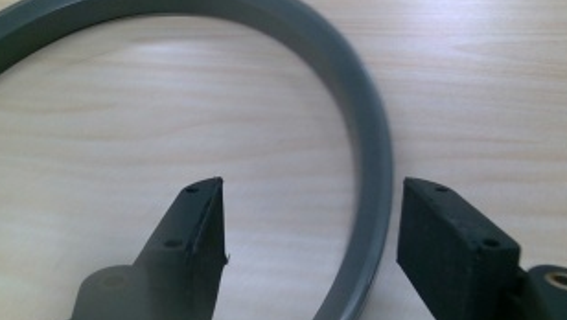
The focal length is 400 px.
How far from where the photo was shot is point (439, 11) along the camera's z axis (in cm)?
22.0

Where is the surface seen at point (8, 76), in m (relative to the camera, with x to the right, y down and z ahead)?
(-0.158, -0.048, 0.228)

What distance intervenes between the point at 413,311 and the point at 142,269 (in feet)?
0.36

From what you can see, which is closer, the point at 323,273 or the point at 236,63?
the point at 323,273

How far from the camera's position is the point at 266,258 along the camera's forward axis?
0.516 ft

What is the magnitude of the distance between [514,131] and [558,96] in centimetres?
3.0

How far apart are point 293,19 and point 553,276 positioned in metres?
0.17

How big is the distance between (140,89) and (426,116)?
0.14 metres

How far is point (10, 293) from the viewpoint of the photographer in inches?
6.28

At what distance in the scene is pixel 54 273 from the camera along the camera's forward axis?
0.16 m

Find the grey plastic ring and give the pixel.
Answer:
(367,175)

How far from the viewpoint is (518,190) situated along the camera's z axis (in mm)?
163

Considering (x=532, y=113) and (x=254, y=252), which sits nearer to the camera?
(x=254, y=252)

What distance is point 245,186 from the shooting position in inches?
6.89

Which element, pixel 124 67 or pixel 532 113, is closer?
pixel 532 113

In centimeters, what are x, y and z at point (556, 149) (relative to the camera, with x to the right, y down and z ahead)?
(11.6, -0.4, 17.1)

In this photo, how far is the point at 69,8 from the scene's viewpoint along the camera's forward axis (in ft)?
0.77

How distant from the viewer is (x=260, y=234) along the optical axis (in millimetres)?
163
